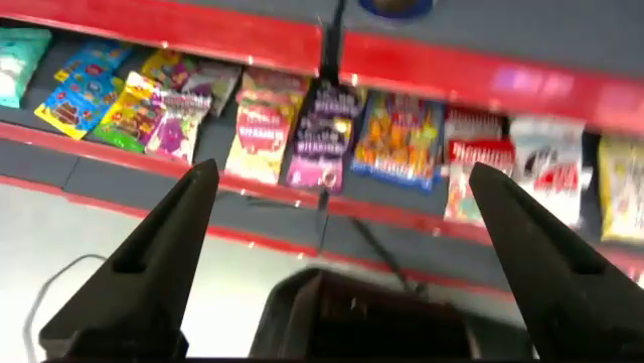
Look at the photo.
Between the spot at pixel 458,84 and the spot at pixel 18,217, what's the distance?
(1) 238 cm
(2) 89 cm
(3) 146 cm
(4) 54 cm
3
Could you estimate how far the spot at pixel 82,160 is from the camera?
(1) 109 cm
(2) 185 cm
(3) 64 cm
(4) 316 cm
1
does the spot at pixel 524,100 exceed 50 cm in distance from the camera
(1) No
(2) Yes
1
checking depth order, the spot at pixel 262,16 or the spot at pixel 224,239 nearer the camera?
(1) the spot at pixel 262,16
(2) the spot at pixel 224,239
1
